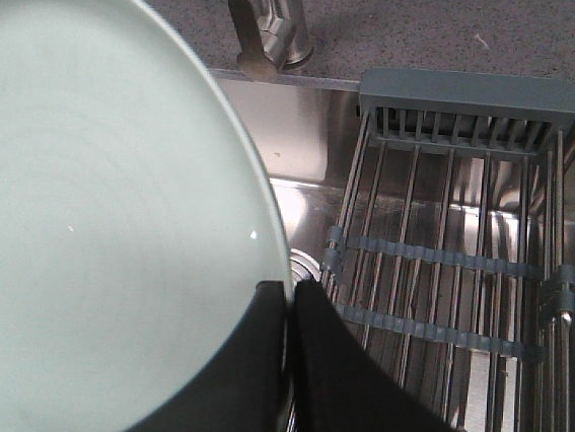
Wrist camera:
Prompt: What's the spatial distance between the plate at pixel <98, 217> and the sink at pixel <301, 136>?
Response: Roughly 17.5 inches in a straight line.

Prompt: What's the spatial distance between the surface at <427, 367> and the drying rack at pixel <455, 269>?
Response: Roughly 3.6 inches in a straight line.

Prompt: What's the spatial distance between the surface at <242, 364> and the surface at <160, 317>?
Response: Roughly 3.6 inches in a straight line.

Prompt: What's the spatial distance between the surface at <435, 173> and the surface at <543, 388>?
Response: Roughly 8.7 inches in a straight line.

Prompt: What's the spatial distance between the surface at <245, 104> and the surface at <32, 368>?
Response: Roughly 16.8 inches in a straight line.

